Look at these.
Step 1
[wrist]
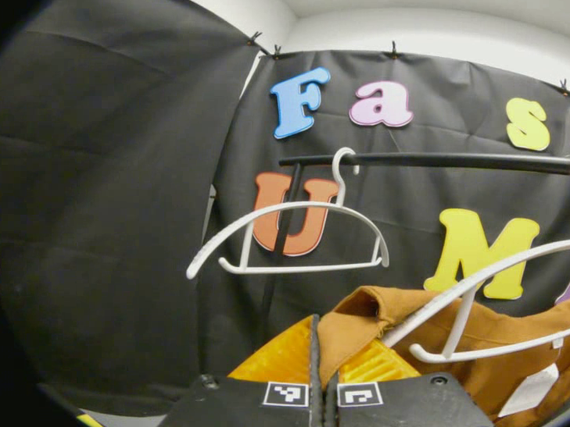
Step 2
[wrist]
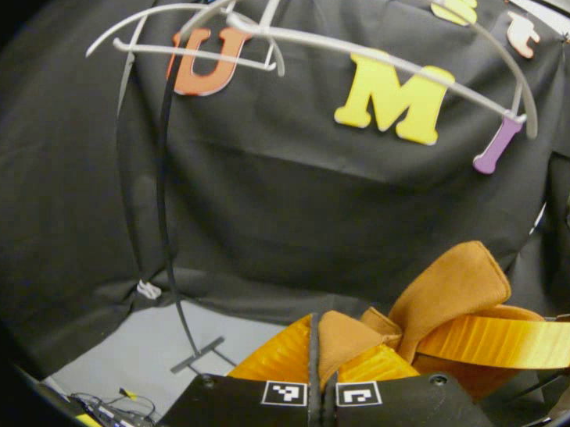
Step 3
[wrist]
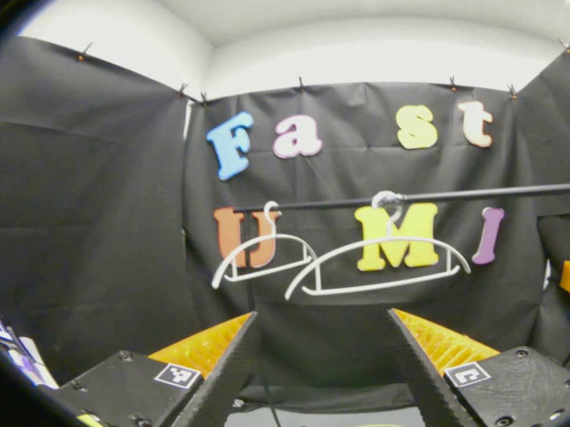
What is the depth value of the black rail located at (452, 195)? About 12.7 in.
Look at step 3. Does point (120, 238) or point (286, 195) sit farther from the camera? Point (286, 195).
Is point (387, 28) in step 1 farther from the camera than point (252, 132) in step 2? Yes.
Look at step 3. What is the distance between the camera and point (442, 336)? About 4.3 in.
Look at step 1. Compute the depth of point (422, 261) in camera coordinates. About 23.8 in.
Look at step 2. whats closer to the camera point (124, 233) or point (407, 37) Point (407, 37).
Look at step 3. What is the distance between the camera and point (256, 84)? About 47.5 in.
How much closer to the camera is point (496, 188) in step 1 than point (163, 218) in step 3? 19.2 in.
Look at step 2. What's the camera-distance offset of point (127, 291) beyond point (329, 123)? About 13.1 in.
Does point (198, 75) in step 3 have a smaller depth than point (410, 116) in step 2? No.
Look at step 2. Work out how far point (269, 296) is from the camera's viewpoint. About 41.7 in.
